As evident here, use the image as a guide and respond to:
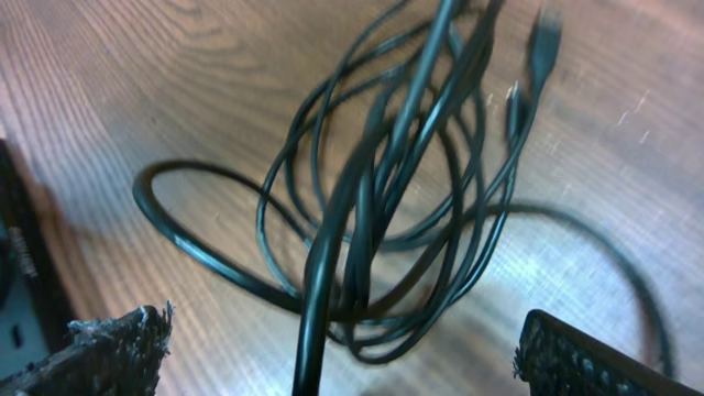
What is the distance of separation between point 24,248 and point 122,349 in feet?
0.774

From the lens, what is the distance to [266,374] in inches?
7.32

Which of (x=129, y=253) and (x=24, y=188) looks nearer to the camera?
(x=129, y=253)

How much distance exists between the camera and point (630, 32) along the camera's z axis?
0.605ft

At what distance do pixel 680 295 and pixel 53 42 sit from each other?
1.656ft

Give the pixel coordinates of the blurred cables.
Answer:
(418, 188)

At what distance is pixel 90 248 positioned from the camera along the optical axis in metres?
0.248

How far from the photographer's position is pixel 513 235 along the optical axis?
17.1cm

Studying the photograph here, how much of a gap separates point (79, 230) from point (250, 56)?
0.579 feet

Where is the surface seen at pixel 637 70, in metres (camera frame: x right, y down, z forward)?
(0.145, -0.063, 0.178)

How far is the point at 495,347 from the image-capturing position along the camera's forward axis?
6.29 inches

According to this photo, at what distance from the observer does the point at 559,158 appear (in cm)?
17.6

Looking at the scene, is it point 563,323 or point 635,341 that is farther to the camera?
point 635,341

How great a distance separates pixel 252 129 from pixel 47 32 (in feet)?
0.942

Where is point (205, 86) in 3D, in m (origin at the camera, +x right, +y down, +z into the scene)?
(-0.107, -0.081, 0.263)

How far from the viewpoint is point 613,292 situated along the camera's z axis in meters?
0.153

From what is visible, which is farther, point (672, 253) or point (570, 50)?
point (570, 50)

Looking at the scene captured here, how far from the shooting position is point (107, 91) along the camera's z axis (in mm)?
295
